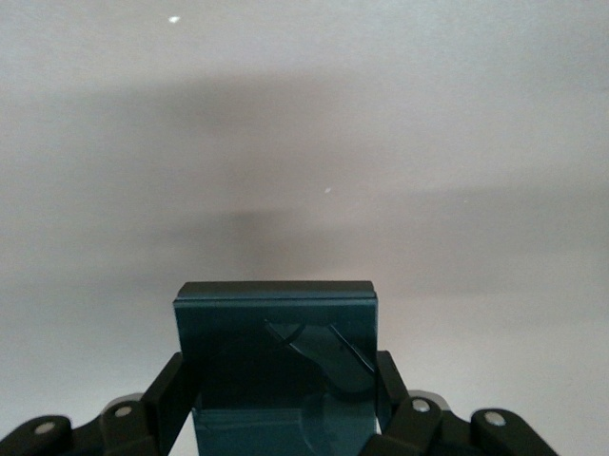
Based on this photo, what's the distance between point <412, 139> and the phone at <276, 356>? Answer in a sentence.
The distance of point <412, 139> from the phone at <276, 356> is about 16.6 centimeters.
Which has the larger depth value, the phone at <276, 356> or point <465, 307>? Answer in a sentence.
In terms of distance to the camera, between the phone at <276, 356> and point <465, 307> the larger belongs to point <465, 307>.
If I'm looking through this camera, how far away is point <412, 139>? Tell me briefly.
Looking through the camera, point <412, 139> is about 23.5 centimeters away.
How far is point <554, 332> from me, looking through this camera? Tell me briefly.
The distance between the lens and point <554, 332> is 30.3 centimeters.
